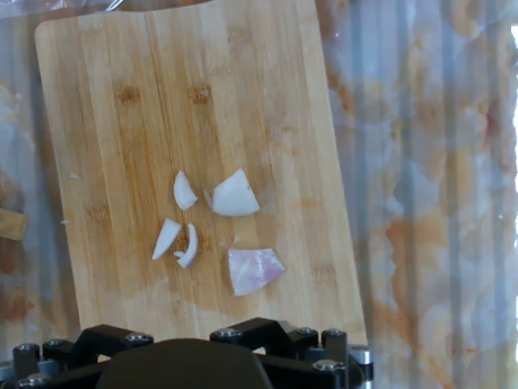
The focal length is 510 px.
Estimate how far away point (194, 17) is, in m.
0.429
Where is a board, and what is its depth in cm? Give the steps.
Location: (185, 88)
Endpoints: (63, 204), (337, 161)
Size in the image = √((337 - 63)² + (204 - 161)²) = 277 px
Real size ≈ 23.6 cm
Depth = focal length · real size / size in the image = 510 · 23.6 / 277 = 43.5 cm
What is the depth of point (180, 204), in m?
0.426
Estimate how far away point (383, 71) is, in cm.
45.1
